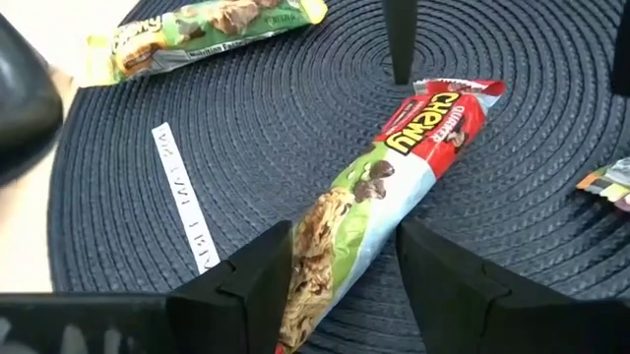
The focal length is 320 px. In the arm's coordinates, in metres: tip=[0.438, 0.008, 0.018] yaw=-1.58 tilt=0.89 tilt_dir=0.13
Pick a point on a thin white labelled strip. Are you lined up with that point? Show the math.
Thin white labelled strip: pixel (182, 197)
Where the gripper would land if it went straight down: (346, 235)
Error right in the picture ≈ -0.077 m
Error up in the picture ≈ 0.028 m
Picture right, in the arm's axes = (cos(yaw), sin(yaw)) = (cos(-1.58), sin(-1.58)) = (-0.009, -1.000)
Picture up, in the arm's axes = (-sin(yaw), cos(yaw)) = (1.000, -0.009)
Move = error right × picture right + error up × picture up = -0.077 × (-0.009, -1.000) + 0.028 × (1.000, -0.009) = (0.029, 0.077) m
Goal = tip + move = (0.438, 0.008) + (0.029, 0.077) = (0.467, 0.085) m
Distance to move = √(0.029² + 0.077²) = 0.082 m
Lined up (within 0.02 m)? 0.082 ≥ 0.02, so no
